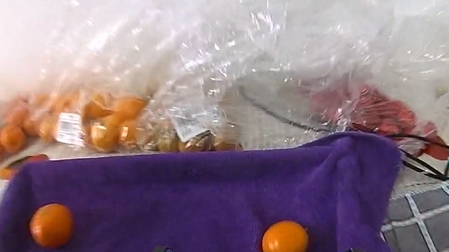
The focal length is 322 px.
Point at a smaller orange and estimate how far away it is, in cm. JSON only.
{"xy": [285, 243], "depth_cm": 22.3}
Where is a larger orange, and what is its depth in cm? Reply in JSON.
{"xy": [51, 225], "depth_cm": 23.4}
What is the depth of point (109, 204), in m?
0.281
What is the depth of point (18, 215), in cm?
24.8
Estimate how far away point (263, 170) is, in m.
0.283
